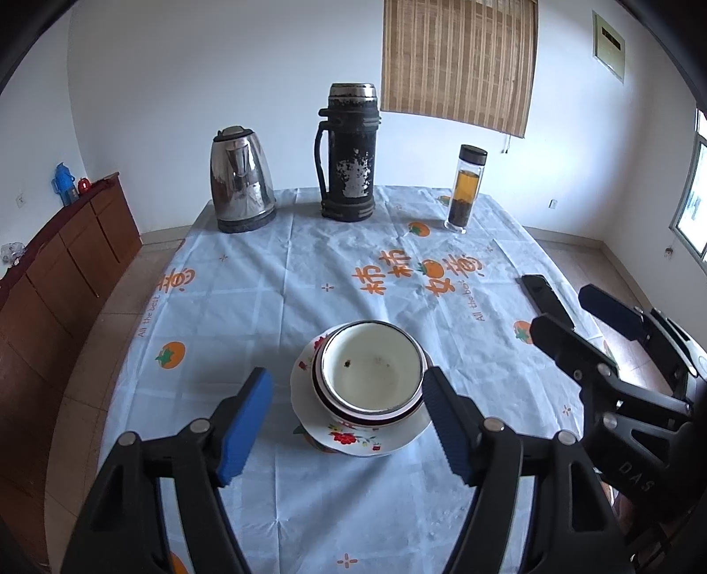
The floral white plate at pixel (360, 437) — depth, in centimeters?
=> Its depth is about 26.5 cm.
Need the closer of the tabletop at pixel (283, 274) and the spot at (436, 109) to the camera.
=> the tabletop at pixel (283, 274)
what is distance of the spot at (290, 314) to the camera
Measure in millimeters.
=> It's roughly 425 mm from the lens.
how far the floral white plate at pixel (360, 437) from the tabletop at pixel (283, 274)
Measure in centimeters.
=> Just about 32.9 cm.
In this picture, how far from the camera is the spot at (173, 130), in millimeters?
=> That's 1355 mm.
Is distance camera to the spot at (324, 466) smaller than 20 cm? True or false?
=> false
